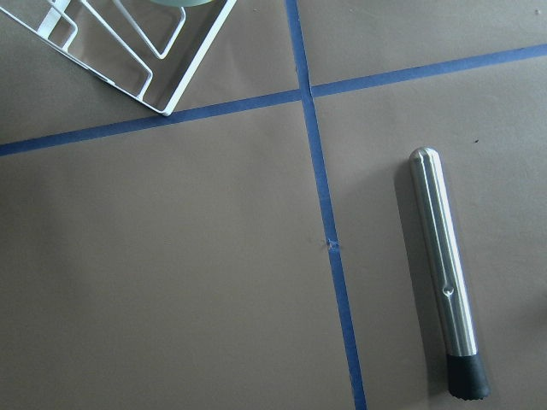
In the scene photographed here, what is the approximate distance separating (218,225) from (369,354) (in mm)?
173

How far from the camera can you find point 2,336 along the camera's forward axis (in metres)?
0.353

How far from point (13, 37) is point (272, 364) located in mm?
369

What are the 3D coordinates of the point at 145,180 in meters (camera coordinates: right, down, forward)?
(-0.112, -0.023, 0.348)

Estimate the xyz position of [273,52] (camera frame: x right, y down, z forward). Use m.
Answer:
(0.000, -0.134, 0.344)

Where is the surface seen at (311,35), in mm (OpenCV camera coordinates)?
(32, -148, 343)

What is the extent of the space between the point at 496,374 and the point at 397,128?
0.229 m

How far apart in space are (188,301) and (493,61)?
0.334m

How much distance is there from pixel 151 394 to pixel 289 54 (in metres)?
0.321

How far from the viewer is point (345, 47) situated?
0.342 m

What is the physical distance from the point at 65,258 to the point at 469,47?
1.299 feet

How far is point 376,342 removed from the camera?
344mm

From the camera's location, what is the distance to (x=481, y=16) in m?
0.338

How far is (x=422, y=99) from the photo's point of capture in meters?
0.341

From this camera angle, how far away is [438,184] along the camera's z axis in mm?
324

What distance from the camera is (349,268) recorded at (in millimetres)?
344

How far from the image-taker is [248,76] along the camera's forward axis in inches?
13.57

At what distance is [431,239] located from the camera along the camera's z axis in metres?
0.327
